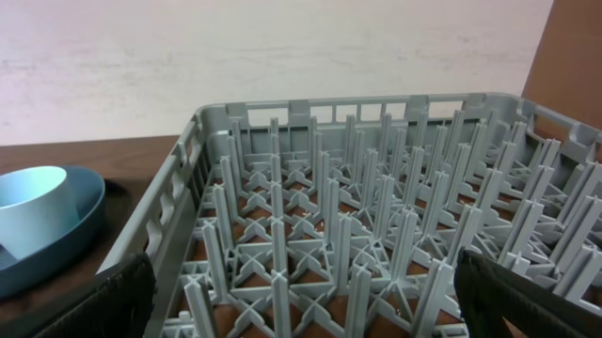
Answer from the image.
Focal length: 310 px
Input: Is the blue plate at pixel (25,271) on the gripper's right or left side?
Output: left
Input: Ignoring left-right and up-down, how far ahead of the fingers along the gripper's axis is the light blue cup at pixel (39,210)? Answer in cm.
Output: 16.1
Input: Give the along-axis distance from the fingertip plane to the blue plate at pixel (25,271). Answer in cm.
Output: 13.5
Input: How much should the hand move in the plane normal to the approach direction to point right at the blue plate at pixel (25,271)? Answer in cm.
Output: left: 24.5 and down: 12.7
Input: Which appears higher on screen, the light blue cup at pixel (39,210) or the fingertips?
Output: the light blue cup at pixel (39,210)
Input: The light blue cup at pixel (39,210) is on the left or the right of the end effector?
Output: left
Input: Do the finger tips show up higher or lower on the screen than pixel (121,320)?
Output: higher
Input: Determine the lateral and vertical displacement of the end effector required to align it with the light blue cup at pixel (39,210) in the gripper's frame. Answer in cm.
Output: left: 23.7 and down: 7.9
